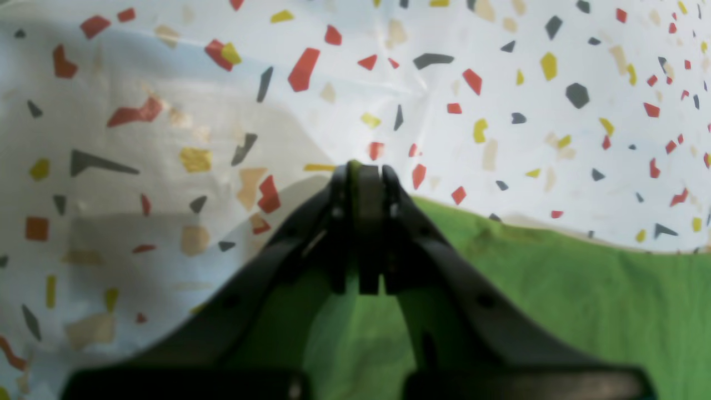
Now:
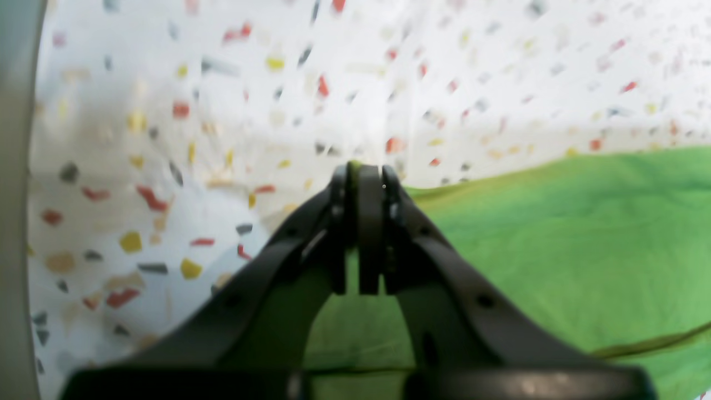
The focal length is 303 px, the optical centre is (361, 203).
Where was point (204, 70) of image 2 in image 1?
[80, 164]
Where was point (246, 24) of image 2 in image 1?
[154, 94]
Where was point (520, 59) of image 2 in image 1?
[555, 161]
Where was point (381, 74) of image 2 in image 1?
hidden
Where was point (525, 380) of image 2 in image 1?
on the gripper
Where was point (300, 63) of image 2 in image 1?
[237, 157]
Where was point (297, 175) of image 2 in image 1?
hidden
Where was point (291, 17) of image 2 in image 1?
[229, 86]
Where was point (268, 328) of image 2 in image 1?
on the gripper
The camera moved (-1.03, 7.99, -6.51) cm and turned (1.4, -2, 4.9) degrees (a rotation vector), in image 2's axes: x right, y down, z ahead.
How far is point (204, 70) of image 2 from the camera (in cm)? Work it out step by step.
Same point in image 1: (80, 164)
Lens distortion: small
Corrected for the turn = (80, 164) rotated by (-1.4, 2, -4.9) degrees = (98, 195)
Disparity in y = 195 - 70 = 125 px
Pixels from centre = 195 - 203 = -8 px
Depth = (focal length · move down - pixels from centre · move ahead) / disparity = (303 · 7.99 - (-8) · (-6.51)) / 125 = (2420.97 - 52.08) / 125 = 2368.89 / 125 = 19.0 cm
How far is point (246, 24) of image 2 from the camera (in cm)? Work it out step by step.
Same point in image 1: (154, 94)
Lens distortion: small
Corrected for the turn = (154, 94) rotated by (-1.4, 2, -4.9) degrees = (163, 122)
Disparity in y = 122 - 24 = 98 px
Pixels from centre = 122 - 203 = -81 px
Depth = (focal length · move down - pixels from centre · move ahead) / disparity = (303 · 7.99 - (-81) · (-6.51)) / 98 = (2420.97 - 527.31) / 98 = 1893.66 / 98 = 19.3 cm
